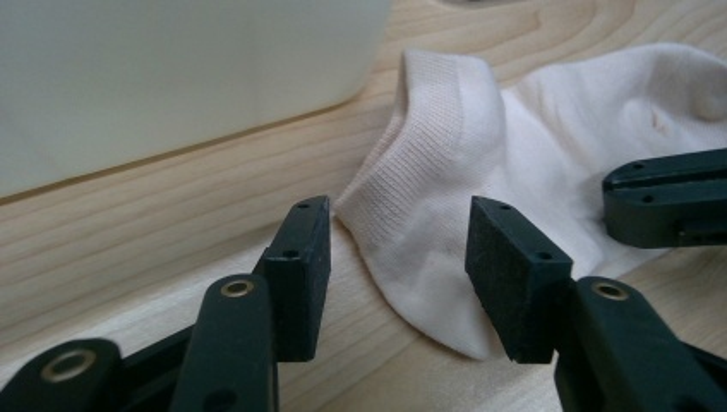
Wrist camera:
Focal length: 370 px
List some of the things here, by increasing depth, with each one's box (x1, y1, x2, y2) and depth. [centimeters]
white plastic container: [0, 0, 391, 197]; 8.6 cm
white sock: [334, 45, 727, 359]; 14.6 cm

